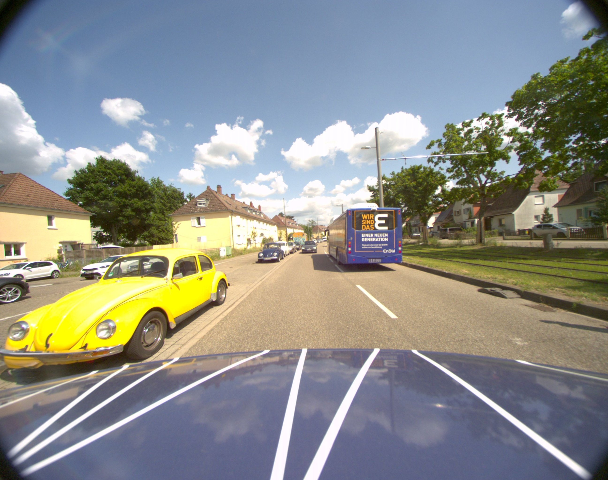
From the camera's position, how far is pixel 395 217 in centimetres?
870

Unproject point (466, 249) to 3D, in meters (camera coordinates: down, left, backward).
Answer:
(0.58, -14.07, -18.59)

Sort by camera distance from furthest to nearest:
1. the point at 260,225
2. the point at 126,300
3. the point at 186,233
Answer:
the point at 260,225 > the point at 186,233 > the point at 126,300

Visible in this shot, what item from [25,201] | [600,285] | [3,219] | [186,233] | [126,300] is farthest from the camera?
[186,233]

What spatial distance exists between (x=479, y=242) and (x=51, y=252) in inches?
1643

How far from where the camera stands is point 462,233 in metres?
32.8

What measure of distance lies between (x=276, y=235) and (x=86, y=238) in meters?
36.4

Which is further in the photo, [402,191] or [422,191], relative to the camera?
[402,191]

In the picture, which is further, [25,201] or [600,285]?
[25,201]

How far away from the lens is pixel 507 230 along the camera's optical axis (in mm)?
31191

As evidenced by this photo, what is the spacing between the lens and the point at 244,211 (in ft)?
124

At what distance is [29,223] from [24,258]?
3396 mm

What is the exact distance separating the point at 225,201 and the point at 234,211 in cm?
408

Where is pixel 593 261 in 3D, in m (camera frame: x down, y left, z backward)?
(0.84, -12.48, -9.23)

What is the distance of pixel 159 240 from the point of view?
143 ft

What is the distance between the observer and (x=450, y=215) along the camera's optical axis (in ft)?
158

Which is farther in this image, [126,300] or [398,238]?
[398,238]

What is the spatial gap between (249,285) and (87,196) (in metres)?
30.8

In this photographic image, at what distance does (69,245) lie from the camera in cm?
2387

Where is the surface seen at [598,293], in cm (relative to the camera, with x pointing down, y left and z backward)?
(126, -728, -530)

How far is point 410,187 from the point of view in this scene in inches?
1083

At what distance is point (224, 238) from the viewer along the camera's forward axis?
100ft

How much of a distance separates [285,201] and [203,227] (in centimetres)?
2033
